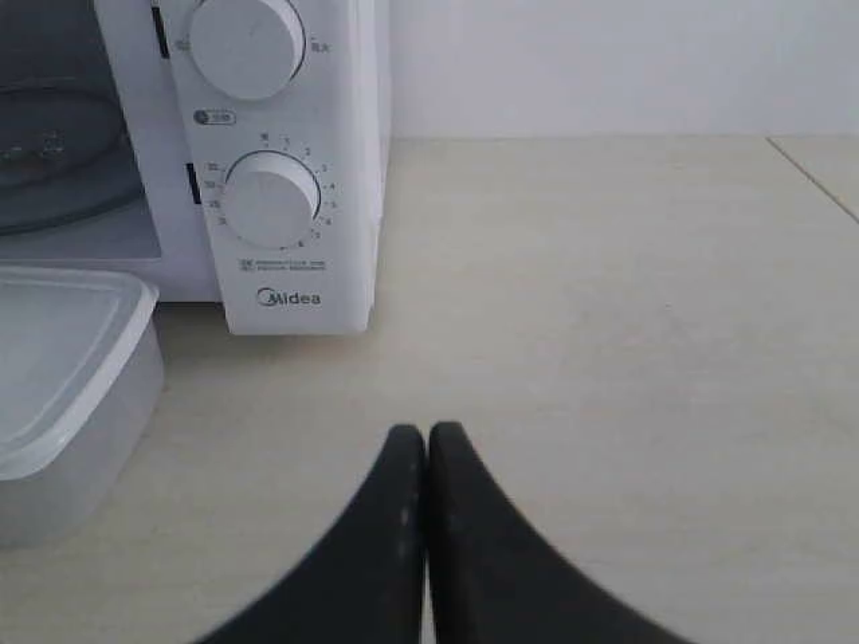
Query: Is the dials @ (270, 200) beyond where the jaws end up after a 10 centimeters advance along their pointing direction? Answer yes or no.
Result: Yes.
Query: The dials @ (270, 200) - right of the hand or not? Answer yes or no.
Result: No.
